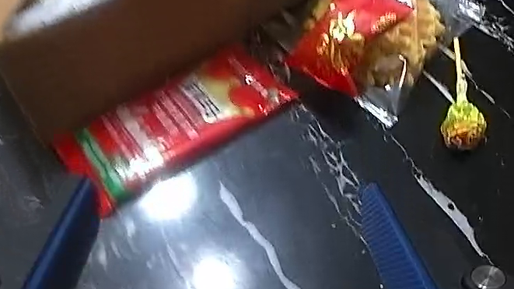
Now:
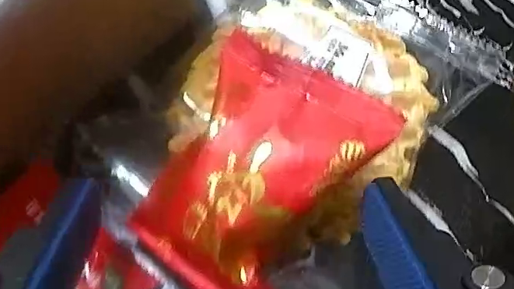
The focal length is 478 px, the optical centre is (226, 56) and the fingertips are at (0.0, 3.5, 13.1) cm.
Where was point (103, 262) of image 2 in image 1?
[268, 84]
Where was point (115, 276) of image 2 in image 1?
[274, 90]
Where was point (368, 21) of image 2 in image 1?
out of view
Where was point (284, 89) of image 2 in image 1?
out of view
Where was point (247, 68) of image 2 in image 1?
out of view
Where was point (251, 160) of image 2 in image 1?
[349, 16]
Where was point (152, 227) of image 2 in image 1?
[297, 61]
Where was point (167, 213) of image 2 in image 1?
[306, 49]
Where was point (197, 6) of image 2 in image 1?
out of view
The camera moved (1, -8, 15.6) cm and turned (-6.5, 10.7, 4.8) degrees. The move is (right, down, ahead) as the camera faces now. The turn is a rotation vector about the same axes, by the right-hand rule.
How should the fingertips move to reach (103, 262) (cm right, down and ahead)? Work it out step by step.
In image 1: (268, 84)
Lens distortion: too large to triangulate
Depth ~ 13.6 cm
Right of the camera ~ -3.8 cm
Down from the camera ~ 6.4 cm
Offset = (right, down, depth) - fingertips = (-3.8, 6.4, 13.6) - (0.0, 3.5, 13.1) = (-3.8, 2.9, 0.5) cm
Between the fingers? no
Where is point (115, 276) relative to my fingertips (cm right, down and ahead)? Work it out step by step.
In image 1: (274, 90)
Lens distortion: too large to triangulate
Depth ~ 13.3 cm
Right of the camera ~ -3.4 cm
Down from the camera ~ 6.8 cm
Offset = (right, down, depth) - fingertips = (-3.4, 6.8, 13.3) - (0.0, 3.5, 13.1) = (-3.4, 3.3, 0.2) cm
Between the fingers? no
